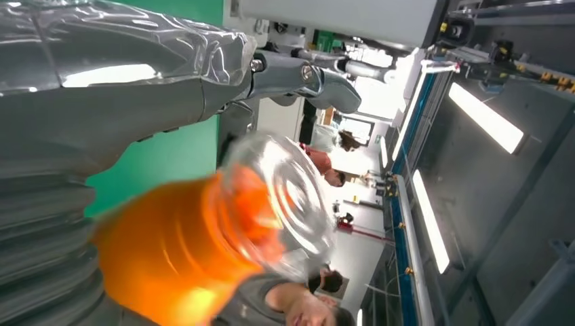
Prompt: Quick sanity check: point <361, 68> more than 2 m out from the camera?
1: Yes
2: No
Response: 2

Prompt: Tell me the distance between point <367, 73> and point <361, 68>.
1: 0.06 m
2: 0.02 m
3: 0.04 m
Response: 3

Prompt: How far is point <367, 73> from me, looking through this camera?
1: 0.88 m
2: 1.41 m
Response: 2

